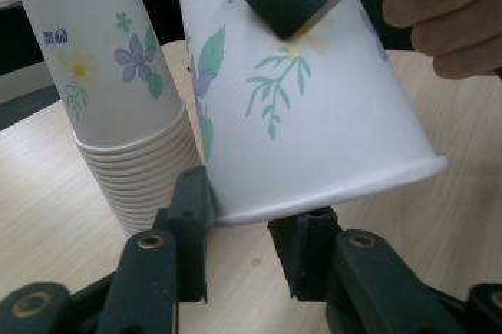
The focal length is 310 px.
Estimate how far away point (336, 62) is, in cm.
7.5
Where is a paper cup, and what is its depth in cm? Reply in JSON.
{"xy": [316, 141], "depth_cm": 7.3}
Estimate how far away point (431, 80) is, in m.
0.360
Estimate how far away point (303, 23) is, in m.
0.071
